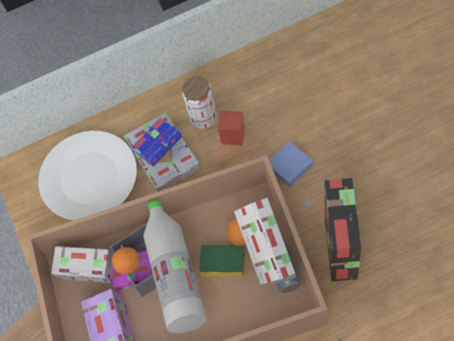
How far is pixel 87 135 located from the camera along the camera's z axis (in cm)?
205.9

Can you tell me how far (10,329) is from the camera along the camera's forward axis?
6.112ft

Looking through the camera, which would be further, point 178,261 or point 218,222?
point 218,222

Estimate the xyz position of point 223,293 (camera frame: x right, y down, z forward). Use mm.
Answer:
(-8, 290, 1840)

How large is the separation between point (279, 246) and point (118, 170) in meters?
0.52

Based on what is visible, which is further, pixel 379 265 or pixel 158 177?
pixel 158 177

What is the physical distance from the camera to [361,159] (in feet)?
6.43

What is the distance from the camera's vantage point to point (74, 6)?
3.22m

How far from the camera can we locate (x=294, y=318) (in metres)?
1.68

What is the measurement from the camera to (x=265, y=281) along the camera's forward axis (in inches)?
69.40

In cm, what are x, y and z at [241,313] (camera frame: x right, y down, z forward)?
(3.4, 33.2, 181.4)

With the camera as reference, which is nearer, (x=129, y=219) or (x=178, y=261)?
(x=178, y=261)

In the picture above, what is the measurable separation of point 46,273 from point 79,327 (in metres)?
0.15

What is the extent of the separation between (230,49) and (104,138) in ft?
1.38

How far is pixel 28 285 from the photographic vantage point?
8.831 ft

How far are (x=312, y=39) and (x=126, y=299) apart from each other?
2.830 ft

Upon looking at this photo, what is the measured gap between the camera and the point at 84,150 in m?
2.06

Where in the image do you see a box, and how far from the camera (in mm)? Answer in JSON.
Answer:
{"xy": [82, 264], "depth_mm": 1808}
